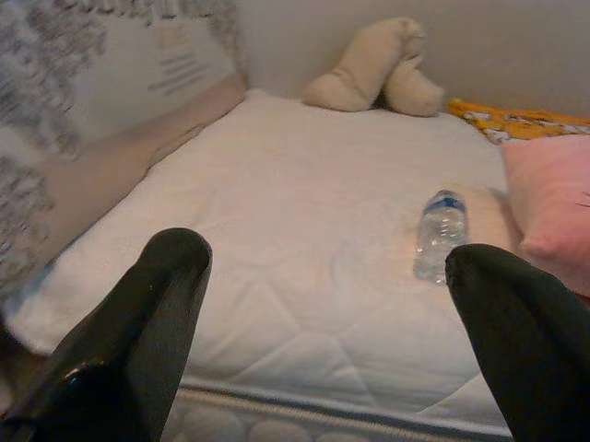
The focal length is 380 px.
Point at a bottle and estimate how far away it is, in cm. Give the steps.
Location: (441, 234)
Edges: (418, 234), (468, 240)
Apparent size = √((468 − 418)² + (240 − 234)²) = 50 px
Real size ≈ 6.5 cm
Depth = focal length × real size / apparent size = 380 × 6.5 / 50 = 49.4 cm
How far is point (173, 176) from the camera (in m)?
0.67
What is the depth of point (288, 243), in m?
0.51
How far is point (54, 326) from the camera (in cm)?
36.4
